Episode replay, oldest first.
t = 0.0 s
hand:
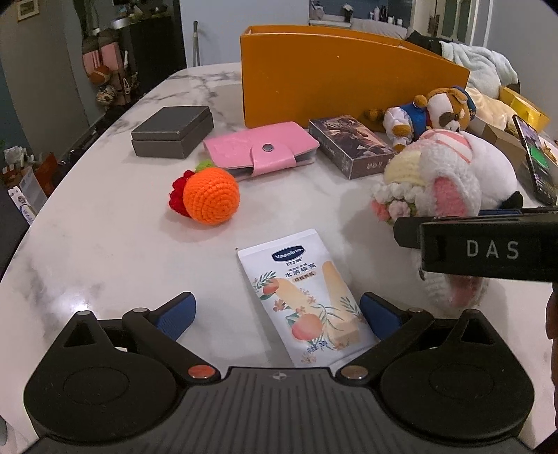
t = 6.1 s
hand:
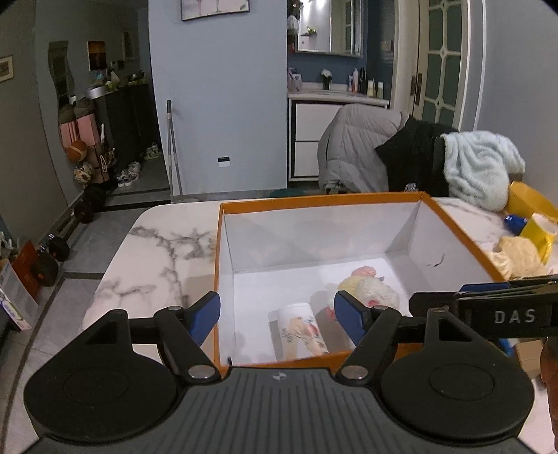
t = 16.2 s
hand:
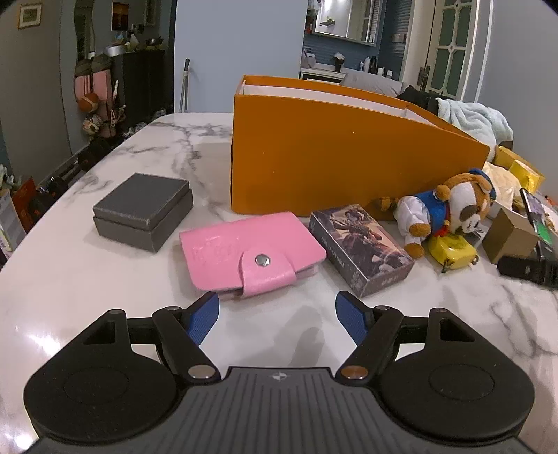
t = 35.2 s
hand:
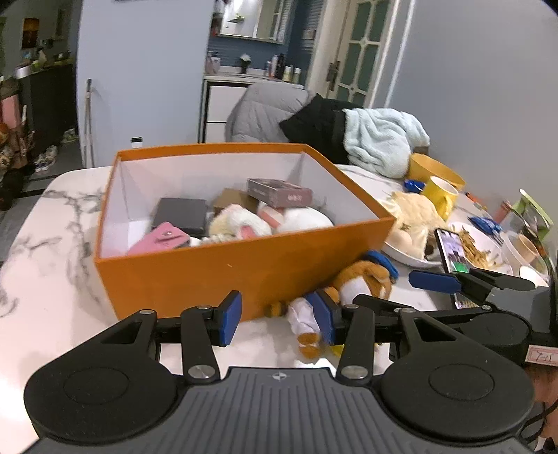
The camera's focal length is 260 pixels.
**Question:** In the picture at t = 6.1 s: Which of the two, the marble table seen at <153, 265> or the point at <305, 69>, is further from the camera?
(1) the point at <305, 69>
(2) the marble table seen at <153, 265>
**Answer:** (1) the point at <305, 69>

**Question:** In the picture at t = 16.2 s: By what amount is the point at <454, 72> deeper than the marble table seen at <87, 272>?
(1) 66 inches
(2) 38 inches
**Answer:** (2) 38 inches

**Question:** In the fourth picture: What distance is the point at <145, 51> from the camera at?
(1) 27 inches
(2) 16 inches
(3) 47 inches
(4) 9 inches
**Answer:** (3) 47 inches

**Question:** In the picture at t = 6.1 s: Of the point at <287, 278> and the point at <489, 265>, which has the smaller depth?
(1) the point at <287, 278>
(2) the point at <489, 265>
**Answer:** (2) the point at <489, 265>

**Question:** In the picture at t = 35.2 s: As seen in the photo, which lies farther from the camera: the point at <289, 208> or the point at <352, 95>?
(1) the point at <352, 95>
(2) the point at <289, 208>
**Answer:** (1) the point at <352, 95>

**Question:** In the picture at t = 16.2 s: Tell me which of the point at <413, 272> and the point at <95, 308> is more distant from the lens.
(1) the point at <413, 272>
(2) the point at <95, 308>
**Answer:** (1) the point at <413, 272>

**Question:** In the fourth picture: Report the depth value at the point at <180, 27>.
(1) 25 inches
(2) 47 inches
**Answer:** (2) 47 inches

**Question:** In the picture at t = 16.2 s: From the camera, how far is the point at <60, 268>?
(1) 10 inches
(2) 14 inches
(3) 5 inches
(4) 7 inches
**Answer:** (4) 7 inches

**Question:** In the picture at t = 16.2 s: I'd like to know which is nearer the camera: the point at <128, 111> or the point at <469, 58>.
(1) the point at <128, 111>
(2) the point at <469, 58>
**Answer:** (2) the point at <469, 58>

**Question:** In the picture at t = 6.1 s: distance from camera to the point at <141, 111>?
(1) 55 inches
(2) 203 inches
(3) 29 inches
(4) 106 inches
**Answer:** (4) 106 inches

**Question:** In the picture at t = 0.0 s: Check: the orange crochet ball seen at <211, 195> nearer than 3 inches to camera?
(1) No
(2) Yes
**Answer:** (1) No

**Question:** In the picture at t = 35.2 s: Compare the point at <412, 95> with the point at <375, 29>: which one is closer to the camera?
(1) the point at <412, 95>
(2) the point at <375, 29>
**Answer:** (1) the point at <412, 95>

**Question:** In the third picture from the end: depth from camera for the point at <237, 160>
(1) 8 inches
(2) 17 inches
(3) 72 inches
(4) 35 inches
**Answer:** (3) 72 inches

